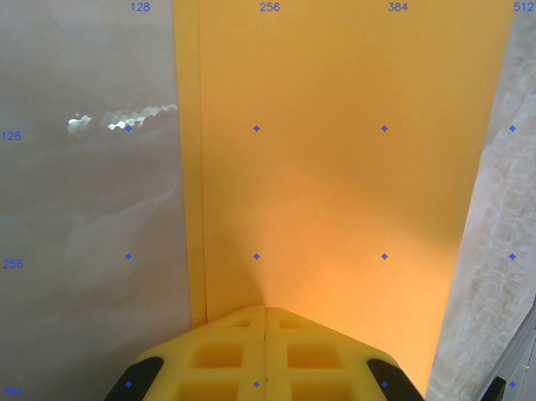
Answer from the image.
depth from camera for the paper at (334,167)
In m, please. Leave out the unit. 0.098
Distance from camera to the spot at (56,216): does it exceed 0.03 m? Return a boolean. true
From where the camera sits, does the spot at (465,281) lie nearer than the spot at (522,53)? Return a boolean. false
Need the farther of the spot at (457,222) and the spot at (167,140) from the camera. spot at (457,222)
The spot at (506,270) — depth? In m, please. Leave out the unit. 0.295
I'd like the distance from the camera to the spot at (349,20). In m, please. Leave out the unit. 0.087
